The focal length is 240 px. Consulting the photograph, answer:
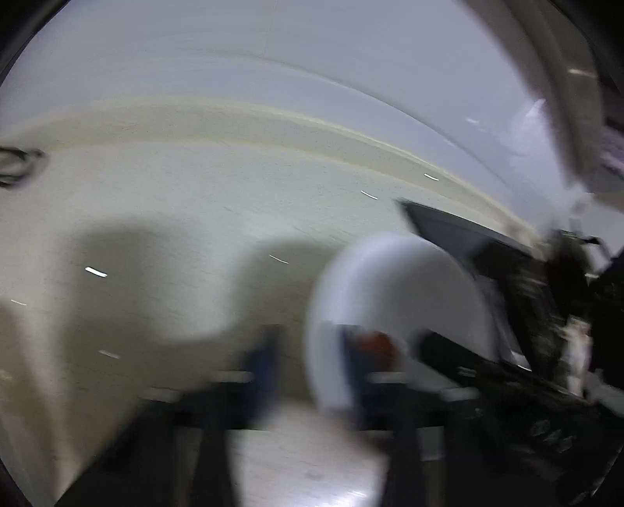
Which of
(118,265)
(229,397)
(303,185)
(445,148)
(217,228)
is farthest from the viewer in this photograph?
(445,148)

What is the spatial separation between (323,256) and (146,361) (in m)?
0.133

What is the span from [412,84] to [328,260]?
240 millimetres

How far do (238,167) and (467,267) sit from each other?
0.267m

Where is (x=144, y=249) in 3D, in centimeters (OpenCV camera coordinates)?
(-10.2, -1.1, 12.5)

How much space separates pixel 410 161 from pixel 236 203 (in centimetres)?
25.0

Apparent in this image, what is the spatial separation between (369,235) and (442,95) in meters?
0.227

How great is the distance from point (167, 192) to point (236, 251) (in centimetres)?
7.7

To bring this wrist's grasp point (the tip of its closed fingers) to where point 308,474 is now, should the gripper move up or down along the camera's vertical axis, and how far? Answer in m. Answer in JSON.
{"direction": "down", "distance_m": 0.071}

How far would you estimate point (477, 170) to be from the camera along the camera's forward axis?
341mm

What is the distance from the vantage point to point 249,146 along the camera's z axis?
22.3 centimetres

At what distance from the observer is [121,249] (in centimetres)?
11.8

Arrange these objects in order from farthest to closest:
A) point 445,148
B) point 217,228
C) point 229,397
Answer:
point 445,148, point 217,228, point 229,397

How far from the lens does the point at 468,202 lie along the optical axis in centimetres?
38.8

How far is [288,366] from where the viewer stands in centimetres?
12.1

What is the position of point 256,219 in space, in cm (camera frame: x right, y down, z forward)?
(-3.8, -3.4, 17.1)

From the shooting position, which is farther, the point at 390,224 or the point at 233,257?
the point at 390,224

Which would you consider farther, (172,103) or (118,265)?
(172,103)

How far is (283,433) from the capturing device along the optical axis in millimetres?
99

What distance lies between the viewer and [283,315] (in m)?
0.137

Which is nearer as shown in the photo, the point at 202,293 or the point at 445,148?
the point at 202,293

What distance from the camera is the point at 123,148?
16.2cm

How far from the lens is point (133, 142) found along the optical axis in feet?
0.559

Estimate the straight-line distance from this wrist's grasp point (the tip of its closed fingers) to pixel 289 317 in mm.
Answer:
14

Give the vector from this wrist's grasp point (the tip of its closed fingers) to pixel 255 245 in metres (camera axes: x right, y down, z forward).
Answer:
(-0.035, -0.049, 0.027)

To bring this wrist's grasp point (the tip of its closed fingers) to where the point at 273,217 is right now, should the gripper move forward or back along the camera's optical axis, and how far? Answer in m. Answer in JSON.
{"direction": "forward", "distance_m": 0.048}

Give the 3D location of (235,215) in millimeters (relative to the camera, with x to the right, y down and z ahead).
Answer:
(-53, -37, 166)
